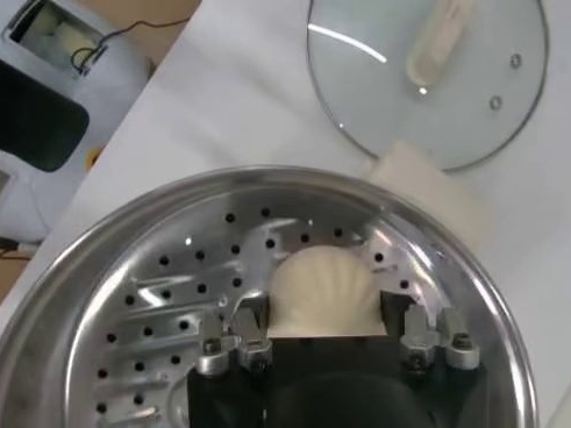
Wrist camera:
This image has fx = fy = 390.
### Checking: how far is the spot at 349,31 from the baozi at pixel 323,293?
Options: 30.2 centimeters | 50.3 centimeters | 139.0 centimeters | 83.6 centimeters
30.2 centimeters

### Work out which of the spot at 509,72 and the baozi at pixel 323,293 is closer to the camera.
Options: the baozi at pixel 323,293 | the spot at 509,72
the baozi at pixel 323,293

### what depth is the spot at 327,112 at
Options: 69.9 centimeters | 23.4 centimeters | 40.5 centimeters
40.5 centimeters

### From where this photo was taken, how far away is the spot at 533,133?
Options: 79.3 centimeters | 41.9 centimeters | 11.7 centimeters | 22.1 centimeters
41.9 centimeters

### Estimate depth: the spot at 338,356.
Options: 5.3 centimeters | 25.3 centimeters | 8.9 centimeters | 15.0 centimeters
15.0 centimeters

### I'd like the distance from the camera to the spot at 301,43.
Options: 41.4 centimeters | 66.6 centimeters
41.4 centimeters

